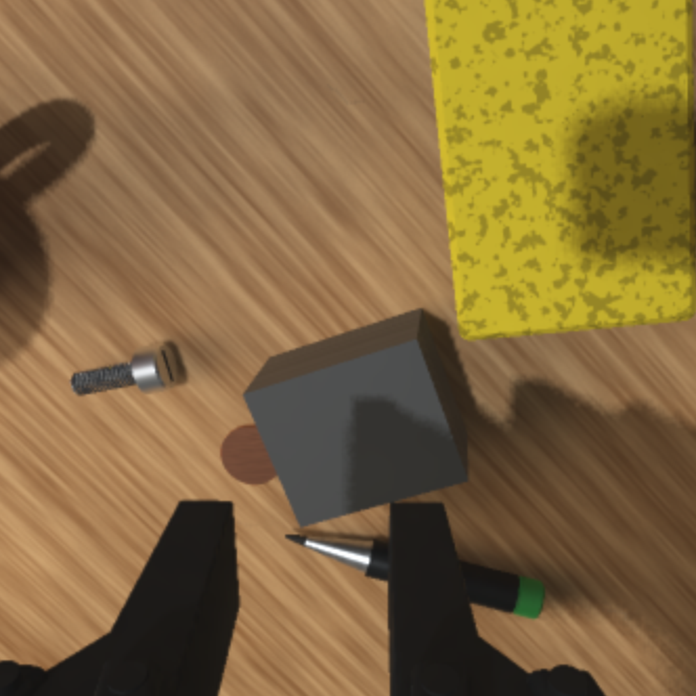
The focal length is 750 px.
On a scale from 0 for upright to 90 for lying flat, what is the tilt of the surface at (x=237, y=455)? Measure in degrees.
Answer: 90°
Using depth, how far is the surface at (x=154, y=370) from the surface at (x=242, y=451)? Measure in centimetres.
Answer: 4.2 centimetres
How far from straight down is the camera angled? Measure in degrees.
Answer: 20°
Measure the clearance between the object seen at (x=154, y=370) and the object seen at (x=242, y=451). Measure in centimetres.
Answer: 2.4 centimetres
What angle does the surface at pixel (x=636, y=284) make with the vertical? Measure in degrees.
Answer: 90°
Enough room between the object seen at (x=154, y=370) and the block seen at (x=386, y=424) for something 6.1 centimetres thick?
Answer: No
